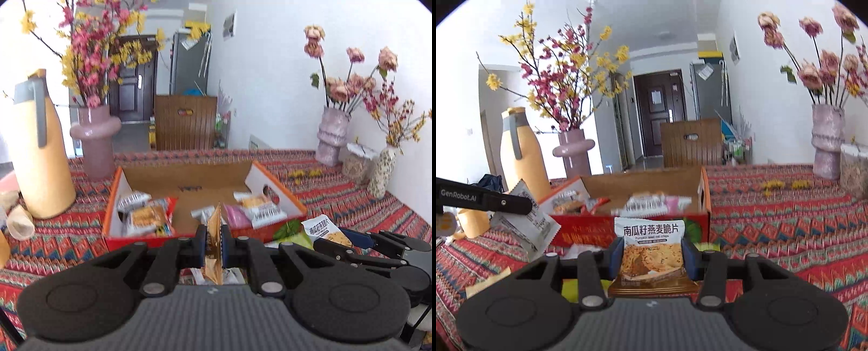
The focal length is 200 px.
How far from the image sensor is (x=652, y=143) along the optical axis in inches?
192.42

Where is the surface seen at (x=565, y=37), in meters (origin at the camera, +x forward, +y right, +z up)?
(0.500, -0.308, 0.561)

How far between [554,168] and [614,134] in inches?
48.10

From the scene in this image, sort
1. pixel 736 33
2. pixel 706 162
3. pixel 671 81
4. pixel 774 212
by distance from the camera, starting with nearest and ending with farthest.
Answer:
pixel 774 212 < pixel 706 162 < pixel 736 33 < pixel 671 81

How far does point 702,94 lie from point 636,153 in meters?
2.172

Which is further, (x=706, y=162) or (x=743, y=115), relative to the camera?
(x=743, y=115)

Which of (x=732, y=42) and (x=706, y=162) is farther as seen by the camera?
(x=732, y=42)

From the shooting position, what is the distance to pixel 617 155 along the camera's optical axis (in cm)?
354.4

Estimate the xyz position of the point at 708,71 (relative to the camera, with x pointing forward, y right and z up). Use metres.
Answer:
(2.561, 0.854, 1.877)

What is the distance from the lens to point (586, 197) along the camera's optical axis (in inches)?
20.58

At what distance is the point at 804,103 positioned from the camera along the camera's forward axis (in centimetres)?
72.3

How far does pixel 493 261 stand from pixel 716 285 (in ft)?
1.361

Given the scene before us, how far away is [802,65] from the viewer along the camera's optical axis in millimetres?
631

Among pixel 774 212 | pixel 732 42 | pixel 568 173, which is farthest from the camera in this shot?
pixel 732 42

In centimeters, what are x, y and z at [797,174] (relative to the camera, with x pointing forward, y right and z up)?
(53.1, 47.6, 6.9)

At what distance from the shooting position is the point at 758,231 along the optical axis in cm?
30.1

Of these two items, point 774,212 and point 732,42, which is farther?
point 732,42

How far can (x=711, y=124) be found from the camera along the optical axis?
1153mm

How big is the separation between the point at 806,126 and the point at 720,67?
236.5 centimetres

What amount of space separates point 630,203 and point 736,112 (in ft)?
8.664

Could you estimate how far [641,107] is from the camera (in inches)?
179.69

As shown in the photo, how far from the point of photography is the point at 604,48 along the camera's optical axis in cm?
288.9

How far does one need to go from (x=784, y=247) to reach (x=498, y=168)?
4.621 meters
